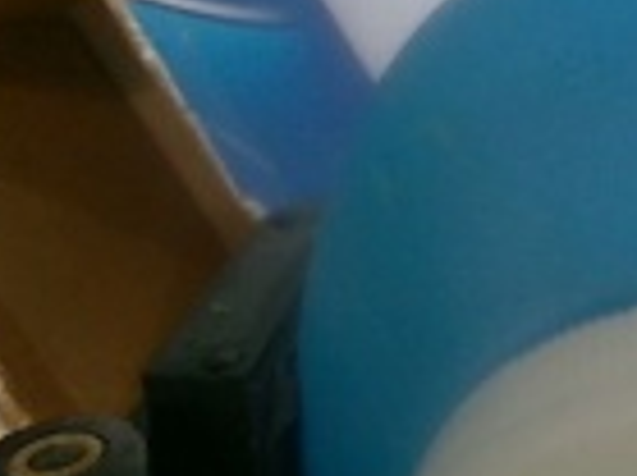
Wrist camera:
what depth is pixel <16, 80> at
~383 millimetres.
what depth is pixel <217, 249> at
~438 millimetres.
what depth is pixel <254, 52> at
~315 millimetres.
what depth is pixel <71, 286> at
~348 millimetres.
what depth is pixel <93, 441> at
~78 millimetres.
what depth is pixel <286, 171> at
~293 millimetres.
